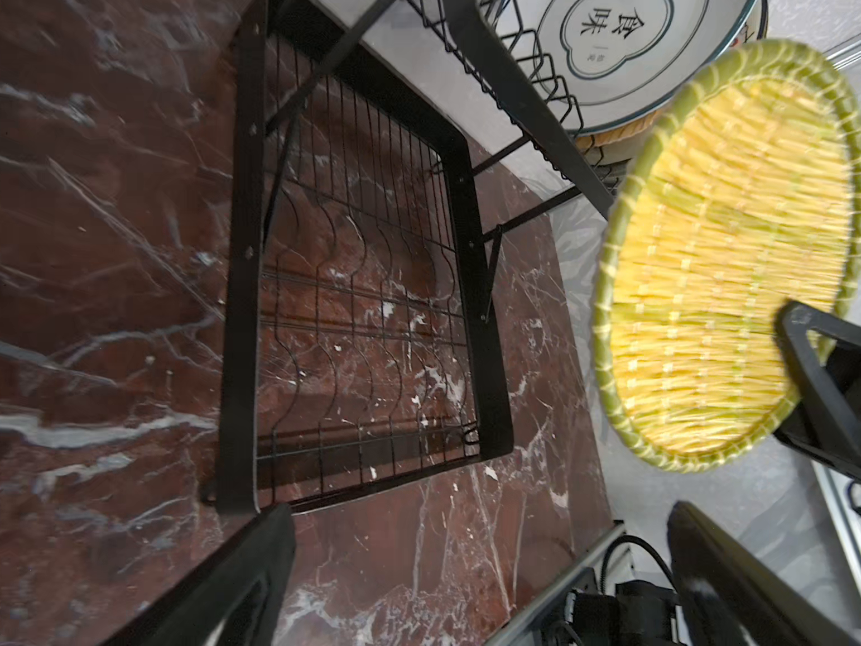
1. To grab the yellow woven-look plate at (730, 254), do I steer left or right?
Right
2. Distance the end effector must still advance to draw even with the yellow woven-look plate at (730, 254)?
About 10.5 centimeters
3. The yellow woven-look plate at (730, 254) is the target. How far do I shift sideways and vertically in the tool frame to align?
Right by 11.7 centimeters, then up by 3.0 centimeters
